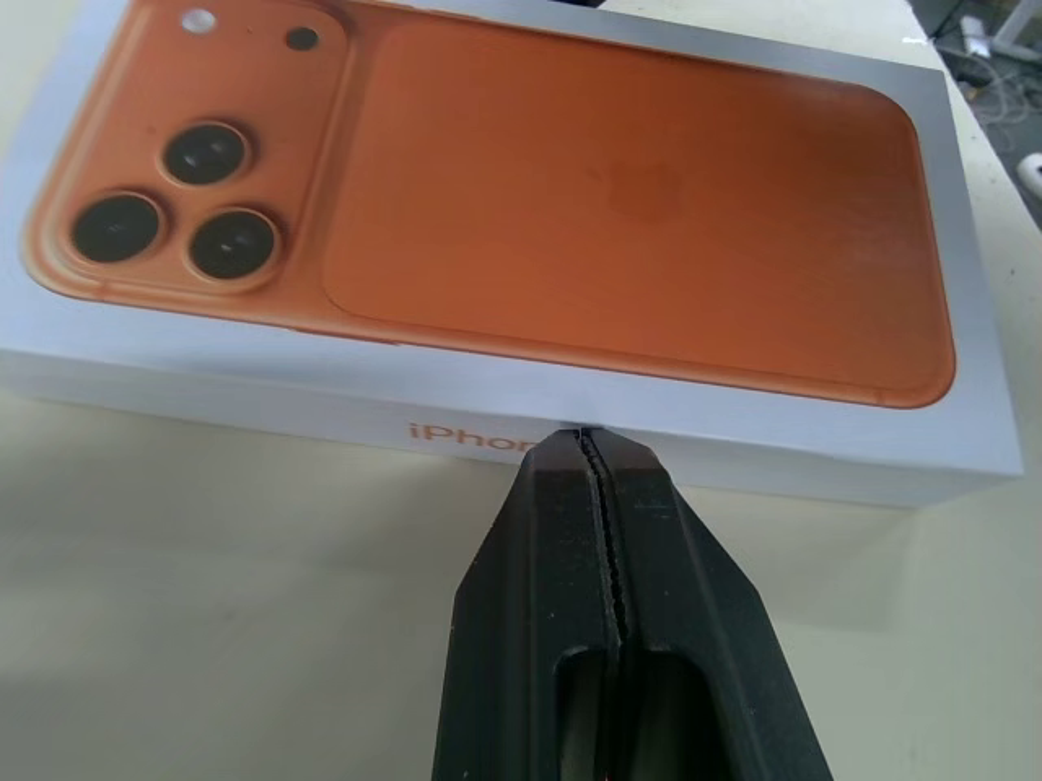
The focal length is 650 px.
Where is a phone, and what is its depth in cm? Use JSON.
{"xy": [378, 171], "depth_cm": 10.8}
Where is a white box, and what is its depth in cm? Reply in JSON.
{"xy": [245, 375], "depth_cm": 9.5}
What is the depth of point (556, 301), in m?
0.101
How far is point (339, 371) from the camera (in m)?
0.096
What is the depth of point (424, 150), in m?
0.110
